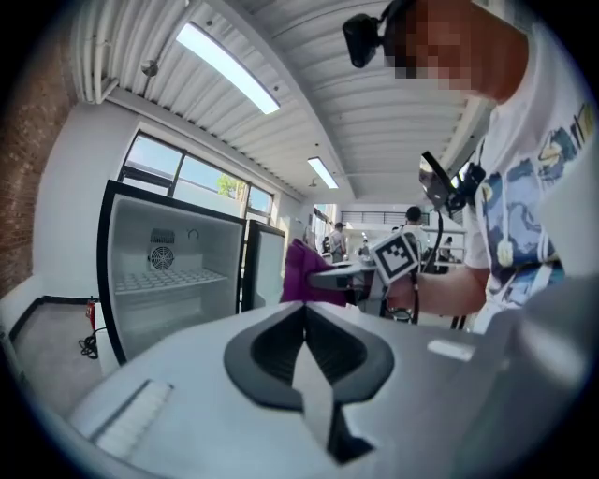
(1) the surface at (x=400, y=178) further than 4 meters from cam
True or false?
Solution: False.
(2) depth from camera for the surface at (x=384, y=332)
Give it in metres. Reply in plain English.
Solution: 0.06 meters or so.
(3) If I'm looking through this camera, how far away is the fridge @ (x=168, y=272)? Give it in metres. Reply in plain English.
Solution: Maybe 0.34 meters.
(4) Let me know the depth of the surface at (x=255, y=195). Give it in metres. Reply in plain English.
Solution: Estimated at 3.32 meters.
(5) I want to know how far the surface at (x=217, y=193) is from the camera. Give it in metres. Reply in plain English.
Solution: I'd estimate 2.55 meters.
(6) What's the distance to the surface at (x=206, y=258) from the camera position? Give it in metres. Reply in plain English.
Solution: Roughly 0.48 meters.
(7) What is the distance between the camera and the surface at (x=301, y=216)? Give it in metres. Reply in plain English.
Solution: Estimated at 4.24 meters.
